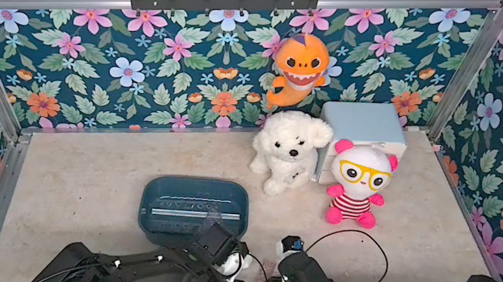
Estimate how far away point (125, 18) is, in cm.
101.0
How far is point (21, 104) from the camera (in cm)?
120.1
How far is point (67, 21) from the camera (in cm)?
101.1
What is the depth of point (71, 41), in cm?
105.3
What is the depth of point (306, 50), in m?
0.974
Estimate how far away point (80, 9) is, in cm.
99.2
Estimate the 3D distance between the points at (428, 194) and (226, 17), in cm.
66.1
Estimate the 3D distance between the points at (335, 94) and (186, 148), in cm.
42.6
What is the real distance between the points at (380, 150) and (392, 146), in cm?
3.4
